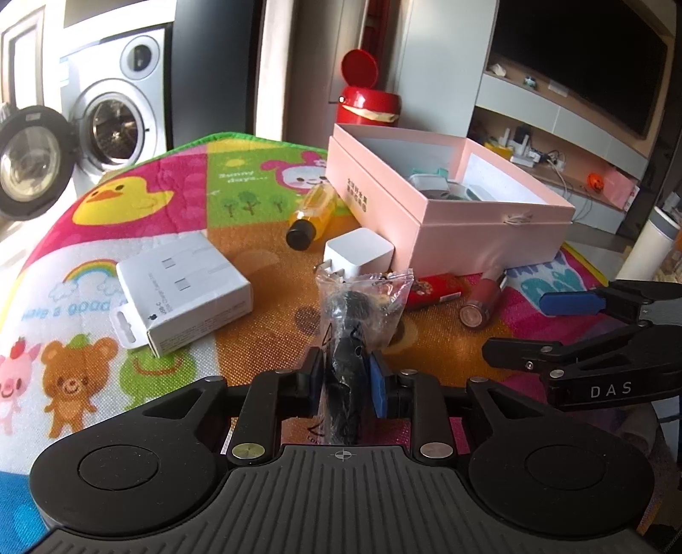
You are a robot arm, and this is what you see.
Operator: Checking: how far is the play mat at (264, 239) from my camera right now?
Robot: 253 mm.
Operator: Which is closest to the camera between pixel (526, 129) and pixel (326, 18)?
Robot: Pixel (326, 18).
Operator: quick check: pixel (512, 217) or pixel (453, 197) closer to cam?
Robot: Pixel (512, 217).
Operator: Which sits in front relative to the camera, pixel (575, 373) or pixel (316, 180)?
Robot: Pixel (575, 373).
Operator: Depth to pixel (564, 392), please.
Robot: 110 mm.
